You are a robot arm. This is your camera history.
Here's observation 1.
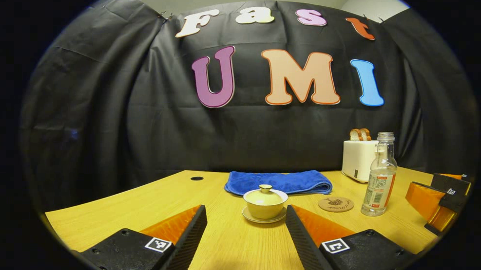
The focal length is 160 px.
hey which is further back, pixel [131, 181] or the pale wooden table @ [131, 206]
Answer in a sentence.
Pixel [131, 181] lies farther out.
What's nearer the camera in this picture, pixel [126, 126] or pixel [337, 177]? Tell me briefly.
Pixel [337, 177], by the look of it.
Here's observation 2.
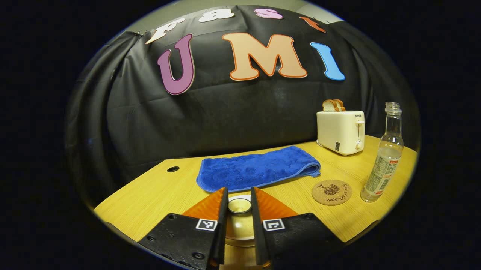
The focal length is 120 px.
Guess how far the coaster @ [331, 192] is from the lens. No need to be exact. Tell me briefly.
About 156 millimetres from the camera.
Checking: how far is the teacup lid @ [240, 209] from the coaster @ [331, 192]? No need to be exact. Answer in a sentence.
It's about 184 millimetres.
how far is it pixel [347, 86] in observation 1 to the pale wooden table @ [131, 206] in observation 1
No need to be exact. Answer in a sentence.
That's roughly 921 millimetres.
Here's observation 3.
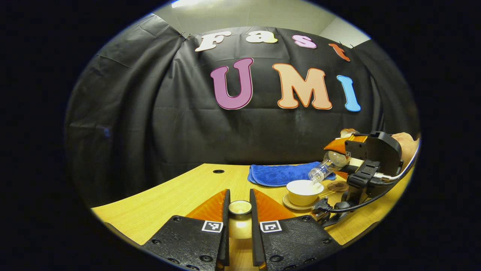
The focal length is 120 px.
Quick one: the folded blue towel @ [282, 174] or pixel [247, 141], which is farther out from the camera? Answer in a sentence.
Pixel [247, 141] is further.
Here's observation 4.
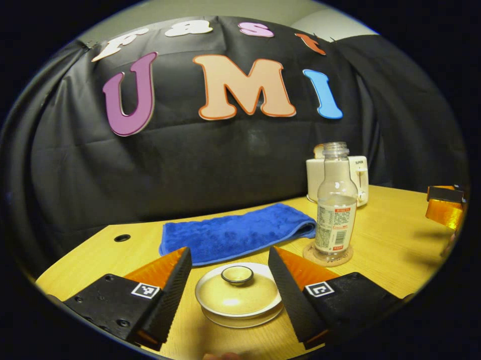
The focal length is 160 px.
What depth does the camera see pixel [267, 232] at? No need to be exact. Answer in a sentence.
It's about 294 millimetres away.
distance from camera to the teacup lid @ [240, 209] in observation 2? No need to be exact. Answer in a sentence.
I'd say 107 millimetres.
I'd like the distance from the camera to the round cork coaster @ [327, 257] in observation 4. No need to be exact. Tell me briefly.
Somewhere near 192 millimetres.
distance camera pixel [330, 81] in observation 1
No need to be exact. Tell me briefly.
Approximately 578 millimetres.
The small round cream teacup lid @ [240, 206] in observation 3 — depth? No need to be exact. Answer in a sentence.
The small round cream teacup lid @ [240, 206] in observation 3 sits about 106 millimetres away.
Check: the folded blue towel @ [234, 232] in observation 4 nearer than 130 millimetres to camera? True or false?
False
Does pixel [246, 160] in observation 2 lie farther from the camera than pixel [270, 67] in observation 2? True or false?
False
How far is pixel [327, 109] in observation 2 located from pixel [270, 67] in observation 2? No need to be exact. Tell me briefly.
Roughly 295 millimetres in a straight line.
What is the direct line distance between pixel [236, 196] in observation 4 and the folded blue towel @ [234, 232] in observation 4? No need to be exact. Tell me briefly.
241 millimetres
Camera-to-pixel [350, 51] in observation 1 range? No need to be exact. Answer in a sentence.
I'd say 546 millimetres.
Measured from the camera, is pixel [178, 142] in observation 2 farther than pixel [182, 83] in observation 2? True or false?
True
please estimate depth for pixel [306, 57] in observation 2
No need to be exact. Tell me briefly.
Roughly 368 millimetres from the viewpoint.
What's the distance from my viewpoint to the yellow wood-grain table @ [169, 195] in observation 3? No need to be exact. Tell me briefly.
Roughly 244 millimetres.
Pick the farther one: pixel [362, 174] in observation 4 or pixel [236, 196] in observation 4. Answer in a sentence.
The more distant is pixel [236, 196] in observation 4.
